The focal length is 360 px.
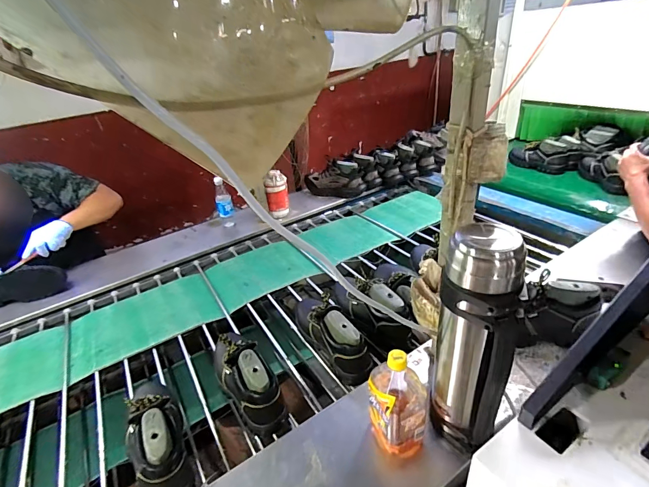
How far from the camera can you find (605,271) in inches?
40.76

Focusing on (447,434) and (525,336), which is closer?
(447,434)

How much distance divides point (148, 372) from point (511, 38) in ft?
7.47

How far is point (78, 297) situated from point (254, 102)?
108.6 cm

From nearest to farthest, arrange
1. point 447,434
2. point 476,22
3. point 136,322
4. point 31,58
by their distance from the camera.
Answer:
1. point 31,58
2. point 476,22
3. point 447,434
4. point 136,322

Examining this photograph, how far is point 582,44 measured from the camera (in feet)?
5.46

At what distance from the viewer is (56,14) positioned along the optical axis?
0.777 feet

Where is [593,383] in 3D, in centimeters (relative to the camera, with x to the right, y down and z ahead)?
(41.9, 21.8, 55.8)

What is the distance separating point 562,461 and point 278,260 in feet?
3.10

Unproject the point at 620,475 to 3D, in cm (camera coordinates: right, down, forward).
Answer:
(37.8, 29.6, 45.7)

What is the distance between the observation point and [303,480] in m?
0.61

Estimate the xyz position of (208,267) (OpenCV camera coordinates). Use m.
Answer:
(-0.412, 0.086, 1.267)

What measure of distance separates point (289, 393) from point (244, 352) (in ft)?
1.98

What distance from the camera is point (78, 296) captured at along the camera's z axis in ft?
3.65

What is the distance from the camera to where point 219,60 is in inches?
11.89

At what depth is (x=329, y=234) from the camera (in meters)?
1.46

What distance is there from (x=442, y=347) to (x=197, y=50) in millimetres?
529

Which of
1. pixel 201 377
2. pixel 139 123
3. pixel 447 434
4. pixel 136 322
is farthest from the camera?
pixel 201 377

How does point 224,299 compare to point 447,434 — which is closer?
point 447,434

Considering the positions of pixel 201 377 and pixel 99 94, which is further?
pixel 201 377

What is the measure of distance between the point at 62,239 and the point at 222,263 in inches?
20.55

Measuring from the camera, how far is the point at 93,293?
1136 millimetres

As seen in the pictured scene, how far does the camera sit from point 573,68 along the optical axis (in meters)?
1.74
